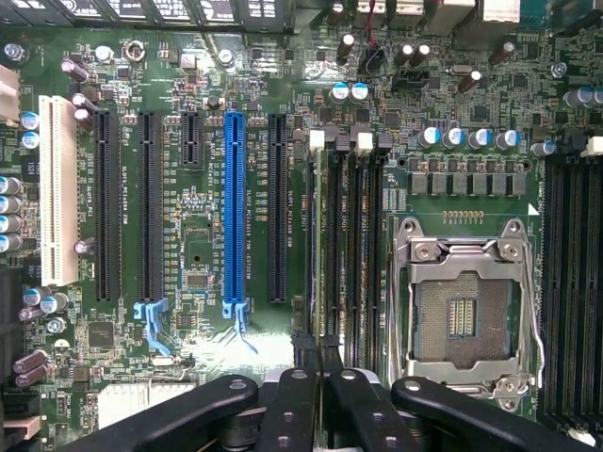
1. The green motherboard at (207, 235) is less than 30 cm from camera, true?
yes
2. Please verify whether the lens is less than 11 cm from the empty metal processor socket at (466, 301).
no
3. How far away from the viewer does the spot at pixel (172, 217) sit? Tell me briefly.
Roughly 18.3 cm from the viewpoint.
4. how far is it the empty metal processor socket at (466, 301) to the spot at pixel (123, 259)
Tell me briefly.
Around 17.4 cm.
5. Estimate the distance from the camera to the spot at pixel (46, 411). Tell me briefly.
18.2 cm or so.
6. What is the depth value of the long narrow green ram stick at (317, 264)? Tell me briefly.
18.3 cm, roughly.
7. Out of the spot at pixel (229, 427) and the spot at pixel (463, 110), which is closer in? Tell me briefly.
It's the spot at pixel (229, 427).
